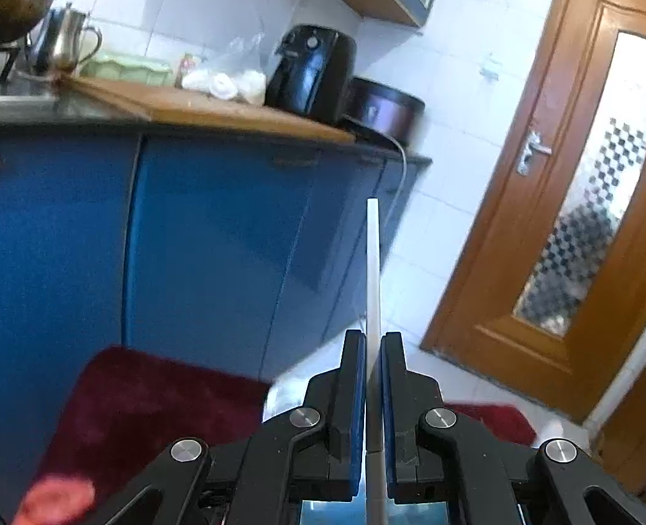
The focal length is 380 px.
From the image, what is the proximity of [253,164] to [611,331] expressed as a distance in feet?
4.784

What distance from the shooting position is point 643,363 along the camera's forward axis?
108.5cm

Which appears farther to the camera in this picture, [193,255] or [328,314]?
[328,314]

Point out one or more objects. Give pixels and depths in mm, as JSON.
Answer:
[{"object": "glossy blue cabinets", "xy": [72, 221], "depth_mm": 425}]

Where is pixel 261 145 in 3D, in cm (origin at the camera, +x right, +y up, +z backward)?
(-11.5, 21.1, -67.3)

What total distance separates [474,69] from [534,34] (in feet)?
0.988

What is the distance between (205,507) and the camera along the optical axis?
2.57 inches

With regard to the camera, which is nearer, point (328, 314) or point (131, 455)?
point (131, 455)

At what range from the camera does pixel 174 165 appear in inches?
21.00

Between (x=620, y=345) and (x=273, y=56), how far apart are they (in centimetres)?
164.6

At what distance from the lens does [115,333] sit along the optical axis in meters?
0.566

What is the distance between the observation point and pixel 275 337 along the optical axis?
3.584 feet

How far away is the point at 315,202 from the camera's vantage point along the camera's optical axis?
37.04 inches

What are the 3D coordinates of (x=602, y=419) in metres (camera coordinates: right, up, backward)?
(1.142, -0.693, -1.198)

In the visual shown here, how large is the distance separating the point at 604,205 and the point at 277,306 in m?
1.235

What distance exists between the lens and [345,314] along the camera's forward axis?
1523 mm

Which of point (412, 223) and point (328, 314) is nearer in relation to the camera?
point (328, 314)

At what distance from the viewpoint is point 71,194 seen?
1.332 feet
